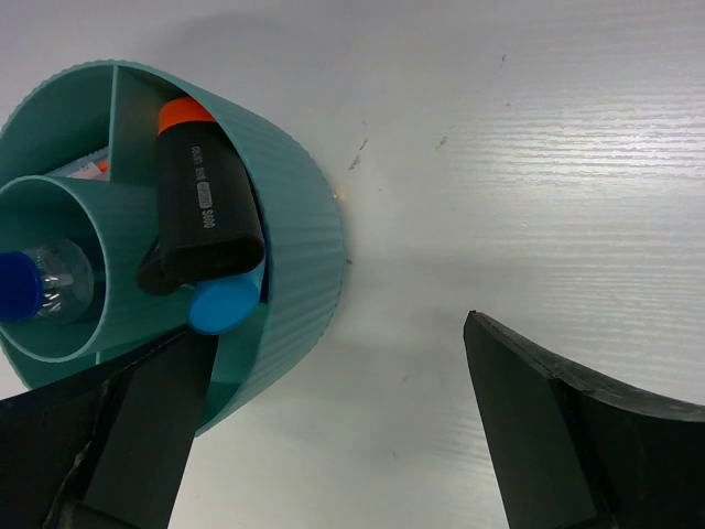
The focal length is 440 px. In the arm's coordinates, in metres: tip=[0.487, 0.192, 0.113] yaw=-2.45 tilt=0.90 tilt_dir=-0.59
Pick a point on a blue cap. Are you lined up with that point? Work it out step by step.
Blue cap: pixel (20, 276)
Going straight down, the gripper lands at: (399, 299)
Offset right in the image ≈ -0.092 m
Offset up in the image ≈ 0.017 m
Image right, in the arm's axes = (cos(yaw), sin(yaw)) = (cos(-2.45), sin(-2.45)) = (-0.770, -0.638)
Image up, in the arm's axes = (-sin(yaw), cos(yaw)) = (0.638, -0.770)
Move = offset right · image right + offset up · image up = -0.092 · (-0.770, -0.638) + 0.017 · (0.638, -0.770) = (0.082, 0.046) m
Goal = tip + move = (0.487, 0.192) + (0.082, 0.046) = (0.569, 0.238) m
Length of the move = √(0.082² + 0.046²) = 0.094 m
Lined up (within 0.02 m)? 0.094 ≥ 0.02, so no
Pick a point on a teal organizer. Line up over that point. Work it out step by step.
Teal organizer: pixel (94, 105)
Going straight down, the gripper lands at: (399, 299)
Offset right in the image ≈ -0.105 m
Offset up in the image ≈ 0.085 m
Image right, in the arm's axes = (cos(yaw), sin(yaw)) = (cos(-2.45), sin(-2.45)) = (-0.770, -0.638)
Image up, in the arm's axes = (-sin(yaw), cos(yaw)) = (0.638, -0.770)
Move = offset right · image right + offset up · image up = -0.105 · (-0.770, -0.638) + 0.085 · (0.638, -0.770) = (0.135, 0.002) m
Goal = tip + move = (0.487, 0.192) + (0.135, 0.002) = (0.622, 0.194) m
Length of the move = √(0.135² + 0.002²) = 0.135 m
Already lined up (within 0.02 m)? 0.135 ≥ 0.02, so no
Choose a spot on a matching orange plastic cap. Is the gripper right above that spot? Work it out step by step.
Matching orange plastic cap: pixel (184, 109)
Going straight down, the gripper lands at: (399, 299)
Offset right in the image ≈ -0.050 m
Offset up in the image ≈ 0.074 m
Image right, in the arm's axes = (cos(yaw), sin(yaw)) = (cos(-2.45), sin(-2.45)) = (-0.770, -0.638)
Image up, in the arm's axes = (-sin(yaw), cos(yaw)) = (0.638, -0.770)
Move = offset right · image right + offset up · image up = -0.050 · (-0.770, -0.638) + 0.074 · (0.638, -0.770) = (0.086, -0.025) m
Goal = tip + move = (0.487, 0.192) + (0.086, -0.025) = (0.573, 0.167) m
Length of the move = √(0.086² + (-0.025)²) = 0.090 m
Lined up (within 0.02 m)? 0.090 ≥ 0.02, so no
